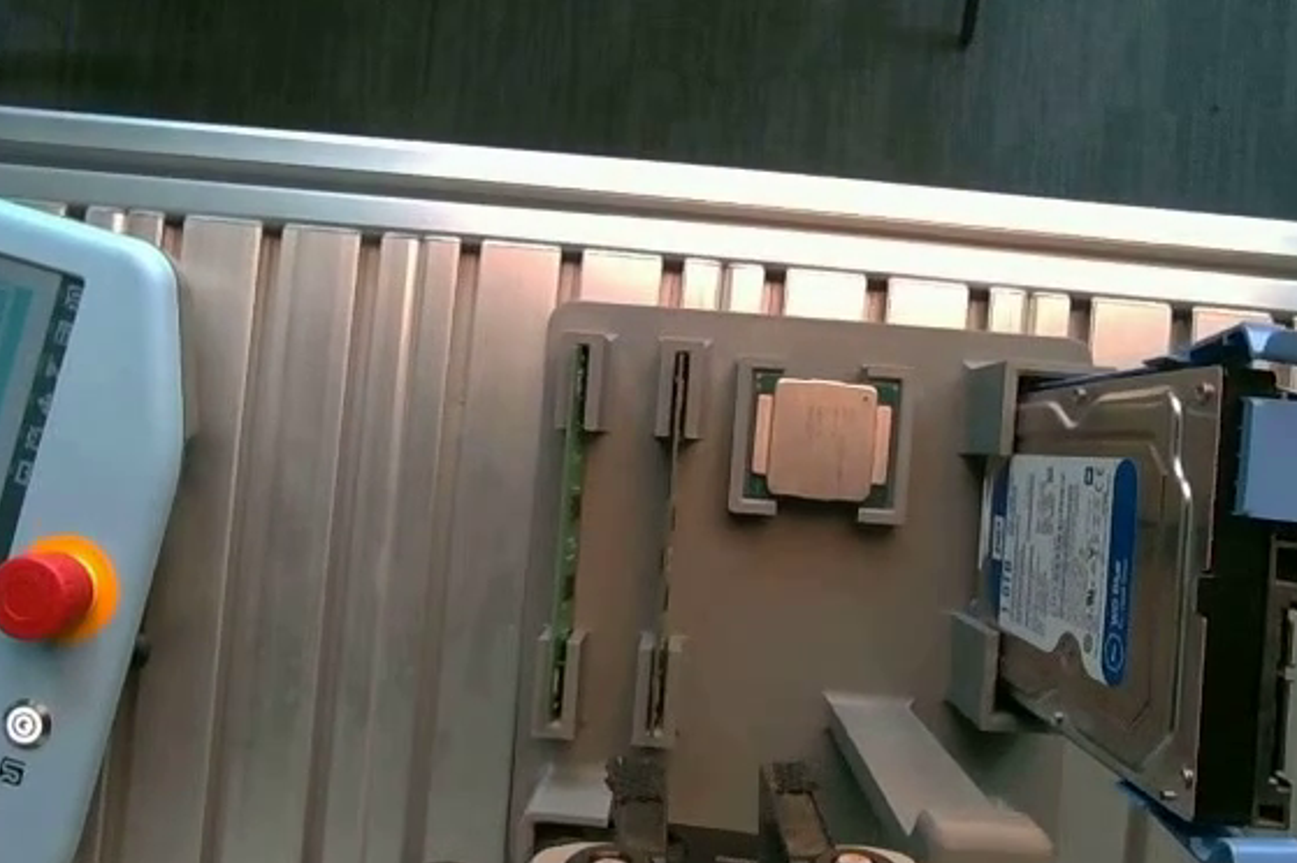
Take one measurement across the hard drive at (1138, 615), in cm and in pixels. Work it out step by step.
Actual size: about 10.1 cm
Endpoints: (1129, 780), (1152, 370)
Size in the image = sqrt((1152 - 1129)^2 + (780 - 370)^2) = 411 px
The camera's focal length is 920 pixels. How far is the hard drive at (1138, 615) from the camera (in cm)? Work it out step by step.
Depth = focal length * actual size / size in the image = 920 * 10.1 / 411 = 22.6 cm
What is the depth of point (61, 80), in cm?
120.6
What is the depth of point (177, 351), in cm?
32.3
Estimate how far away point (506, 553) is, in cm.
35.4
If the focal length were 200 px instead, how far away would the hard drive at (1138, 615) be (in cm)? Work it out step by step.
Depth = focal length * actual size / size in the image = 200 * 10.1 / 411 = 4.9 cm
